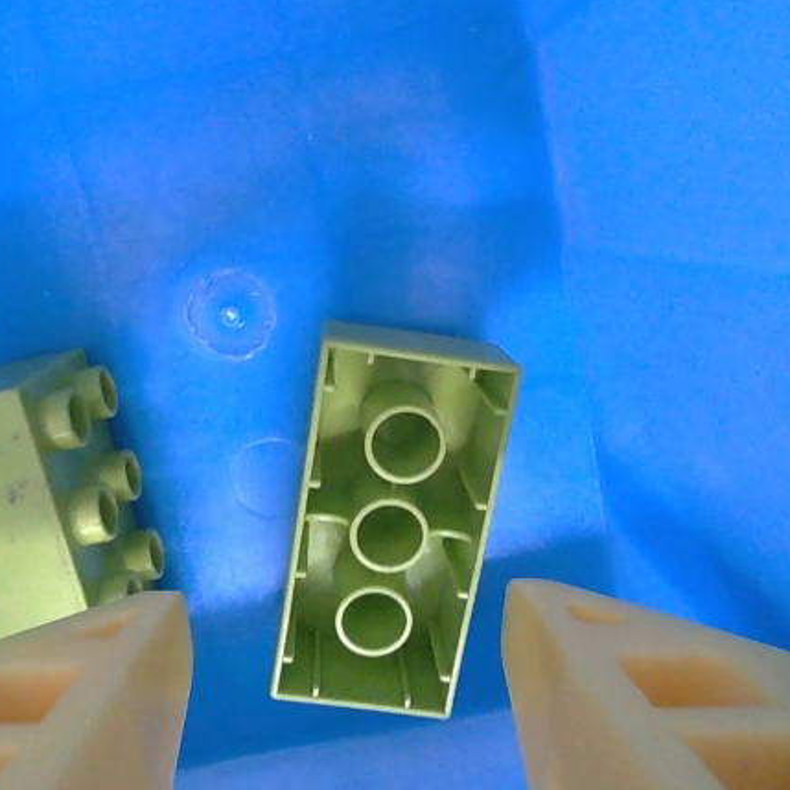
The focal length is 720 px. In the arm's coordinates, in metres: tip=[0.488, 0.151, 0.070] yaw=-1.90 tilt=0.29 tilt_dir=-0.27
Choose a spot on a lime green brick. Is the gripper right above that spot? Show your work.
Lime green brick: at (395, 523)
Going straight down, the gripper lands at: (347, 544)
Error right in the picture ~ 0.009 m
Error up in the picture ~ 0.002 m
Picture right, in the arm's axes = (cos(yaw), sin(yaw)) = (cos(-1.90), sin(-1.90)) = (-0.323, -0.946)
Picture up, in the arm's axes = (-sin(yaw), cos(yaw)) = (0.946, -0.323)
Move = error right * picture right + error up * picture up = 0.009 * (-0.323, -0.946) + 0.002 * (0.946, -0.323) = (-0.001, -0.009) m
Target = tip + move = (0.488, 0.151) + (-0.001, -0.009) = (0.487, 0.142) m
Distance to move = sqrt((-0.001)**2 + (-0.009)**2) = 0.009 m
Lined up (within 0.02 m)? 0.009 < 0.02, so yes
